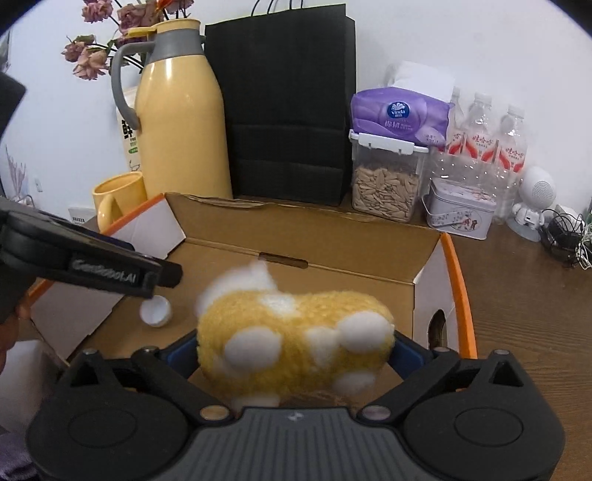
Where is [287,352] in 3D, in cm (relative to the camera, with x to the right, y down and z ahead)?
(-0.3, 3.1, 9.7)

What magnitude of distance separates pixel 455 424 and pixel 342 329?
2.31 inches

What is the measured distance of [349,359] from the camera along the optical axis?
0.102 m

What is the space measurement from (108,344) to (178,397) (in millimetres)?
214

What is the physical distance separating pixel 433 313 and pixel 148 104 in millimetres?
398

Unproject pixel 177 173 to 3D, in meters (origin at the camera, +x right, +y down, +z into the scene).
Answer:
(-0.164, -0.128, 0.337)

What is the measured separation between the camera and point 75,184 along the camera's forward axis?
82.3 cm

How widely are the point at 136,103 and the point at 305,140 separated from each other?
10.17 inches

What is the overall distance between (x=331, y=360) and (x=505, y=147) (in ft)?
1.558

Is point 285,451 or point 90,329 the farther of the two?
point 90,329

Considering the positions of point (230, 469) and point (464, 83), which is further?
point (464, 83)

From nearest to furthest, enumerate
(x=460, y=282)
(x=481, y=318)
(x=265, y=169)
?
(x=460, y=282) → (x=481, y=318) → (x=265, y=169)

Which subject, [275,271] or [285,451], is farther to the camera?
[275,271]

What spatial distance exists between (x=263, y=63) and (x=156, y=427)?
1.508 feet

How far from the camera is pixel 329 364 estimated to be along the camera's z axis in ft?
0.331

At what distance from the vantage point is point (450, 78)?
0.972 ft

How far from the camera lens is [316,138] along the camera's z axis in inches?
15.17

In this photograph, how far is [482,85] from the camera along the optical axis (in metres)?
0.319

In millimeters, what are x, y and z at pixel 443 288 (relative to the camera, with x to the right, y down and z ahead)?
(115, 17, 194)

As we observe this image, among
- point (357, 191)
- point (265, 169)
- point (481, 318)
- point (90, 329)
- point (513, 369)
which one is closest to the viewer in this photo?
point (513, 369)

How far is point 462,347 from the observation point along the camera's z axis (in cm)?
13.4

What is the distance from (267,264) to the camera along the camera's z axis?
30.6cm

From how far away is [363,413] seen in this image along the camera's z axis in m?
0.057
